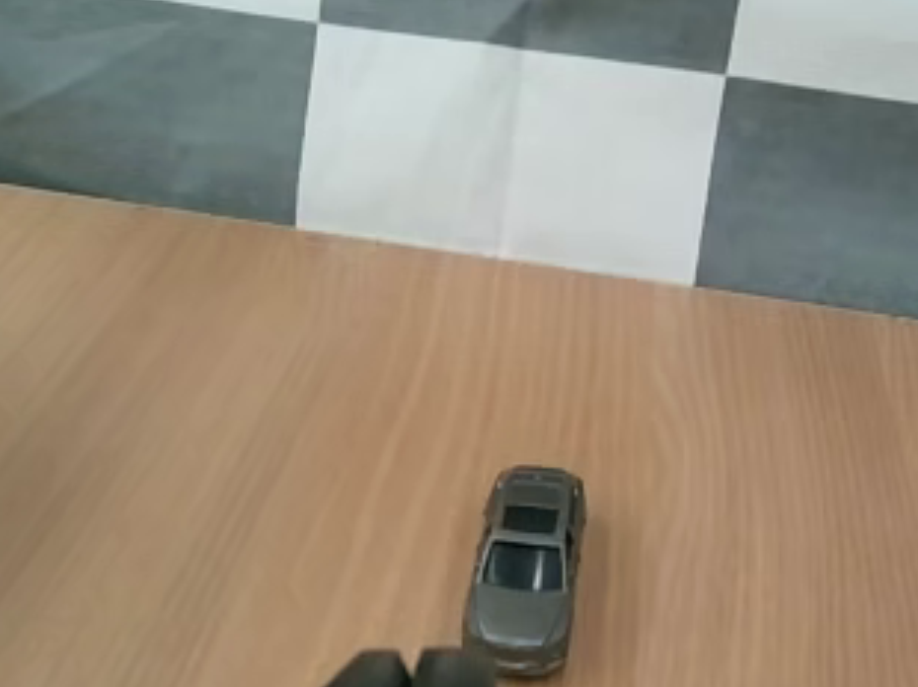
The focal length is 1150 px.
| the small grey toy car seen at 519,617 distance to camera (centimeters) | 27.6 |
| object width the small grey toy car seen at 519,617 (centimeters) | 2.5 |
